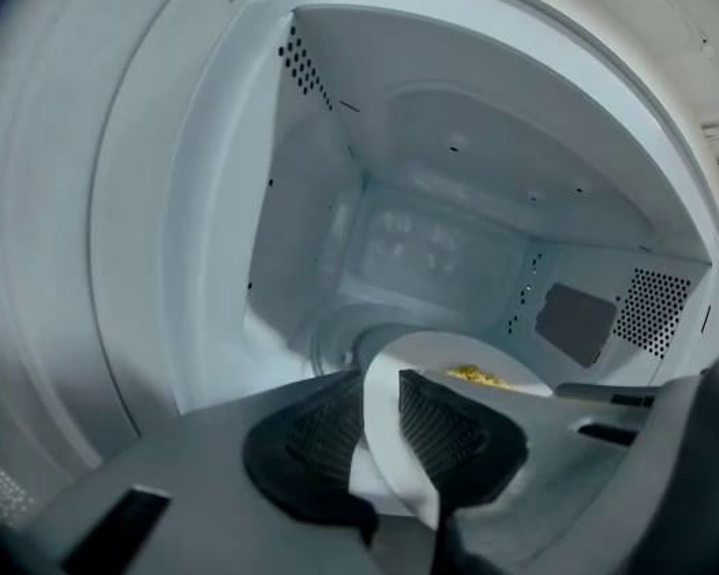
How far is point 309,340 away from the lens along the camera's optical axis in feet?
0.594

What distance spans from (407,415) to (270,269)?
4.98 inches

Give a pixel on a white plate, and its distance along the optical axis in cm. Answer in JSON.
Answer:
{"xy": [455, 353], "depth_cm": 13.9}

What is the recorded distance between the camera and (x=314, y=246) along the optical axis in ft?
0.742

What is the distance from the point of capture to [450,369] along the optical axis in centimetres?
13.3

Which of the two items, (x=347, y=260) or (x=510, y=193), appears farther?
(x=347, y=260)

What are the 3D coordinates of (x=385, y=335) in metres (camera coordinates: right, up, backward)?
(0.029, -0.056, -0.236)

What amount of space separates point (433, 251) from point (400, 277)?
0.215ft

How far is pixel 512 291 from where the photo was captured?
0.945 ft

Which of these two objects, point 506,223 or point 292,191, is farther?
point 506,223

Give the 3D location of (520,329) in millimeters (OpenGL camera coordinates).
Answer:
(234, -67, -249)

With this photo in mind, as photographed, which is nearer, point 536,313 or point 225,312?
point 225,312

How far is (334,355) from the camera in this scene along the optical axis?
0.570 feet

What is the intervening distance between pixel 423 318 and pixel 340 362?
17.7cm

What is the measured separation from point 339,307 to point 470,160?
222 millimetres

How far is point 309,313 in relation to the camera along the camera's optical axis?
215 millimetres

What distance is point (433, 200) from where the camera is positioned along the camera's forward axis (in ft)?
0.874

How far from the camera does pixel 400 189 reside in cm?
26.4
